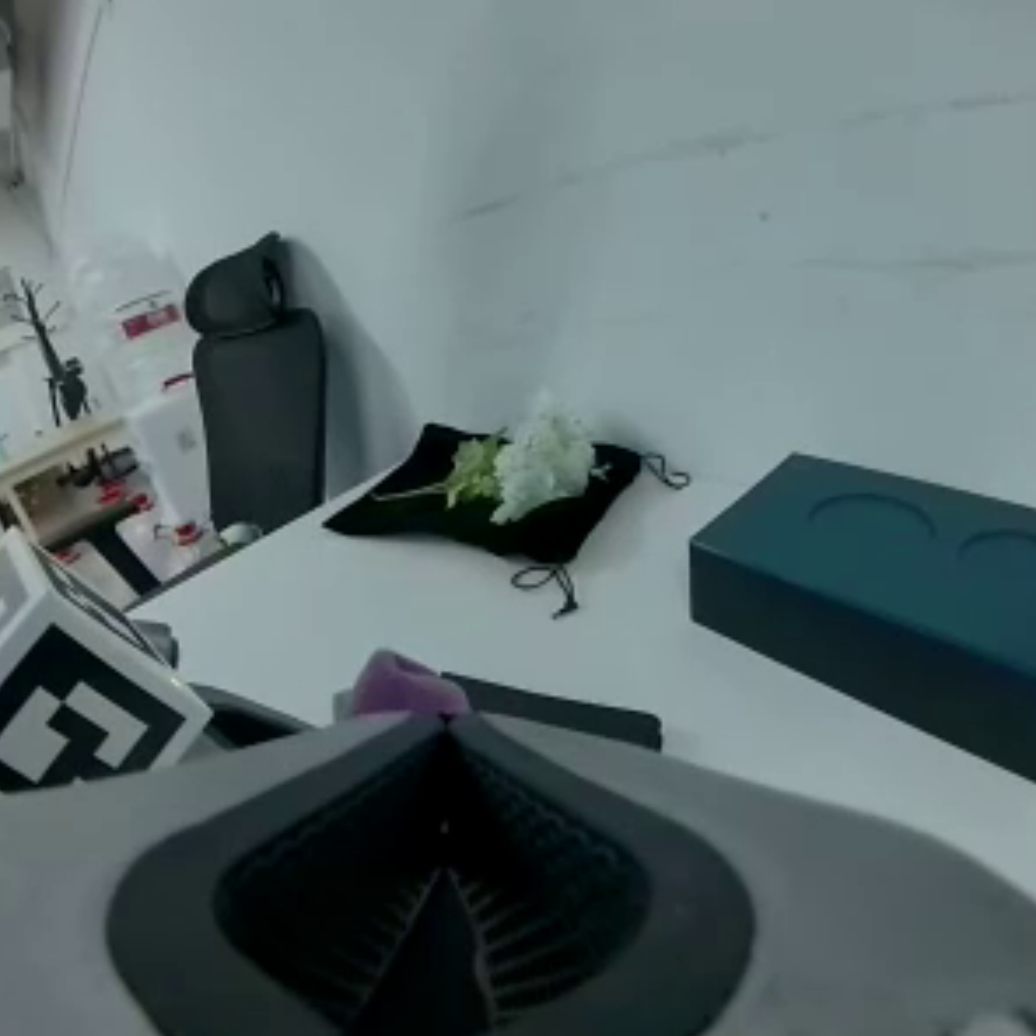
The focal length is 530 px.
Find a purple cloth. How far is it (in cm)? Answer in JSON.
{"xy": [390, 684], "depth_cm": 24.5}
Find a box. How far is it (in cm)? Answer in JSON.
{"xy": [810, 579], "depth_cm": 26.2}
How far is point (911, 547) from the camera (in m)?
0.26
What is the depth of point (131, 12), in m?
1.05
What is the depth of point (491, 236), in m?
0.59
